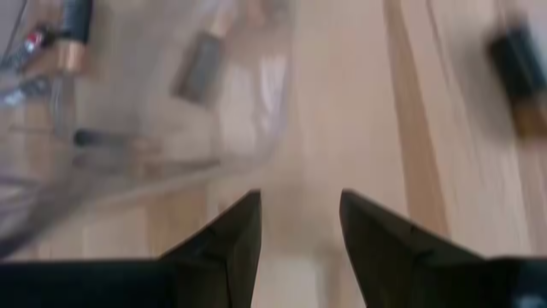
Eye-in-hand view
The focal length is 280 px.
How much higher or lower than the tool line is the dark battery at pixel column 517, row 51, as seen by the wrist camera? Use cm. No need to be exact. up by 6 cm
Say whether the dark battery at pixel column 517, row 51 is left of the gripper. no
